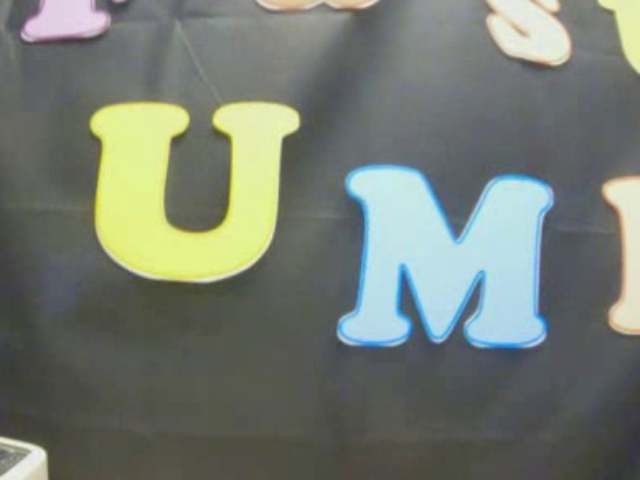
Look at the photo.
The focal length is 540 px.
camera range to point (355, 368) (centimetres): 84
point (119, 66) distance from viewpoint (centimetres): 82
point (80, 335) depth estimate (centimetres): 81
point (406, 165) to point (464, 375) dist (centimetres): 40
